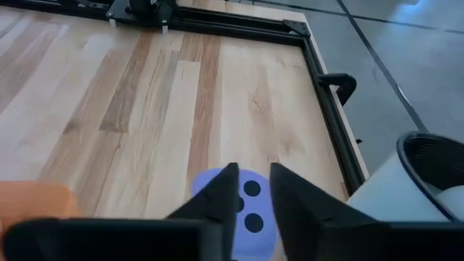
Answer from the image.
[request] Pulling the black frame rail near (330,109) to centre it in the picture: is the leading edge its left or right side? Return JSON.
[reply] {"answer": "left"}
[request] If a box is put right beside the die near (250,211) on its left-hand side in the picture, is it horizontally closer to the black frame rail near (330,109) than the die near (250,211) is? Return JSON.
[reply] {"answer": "no"}
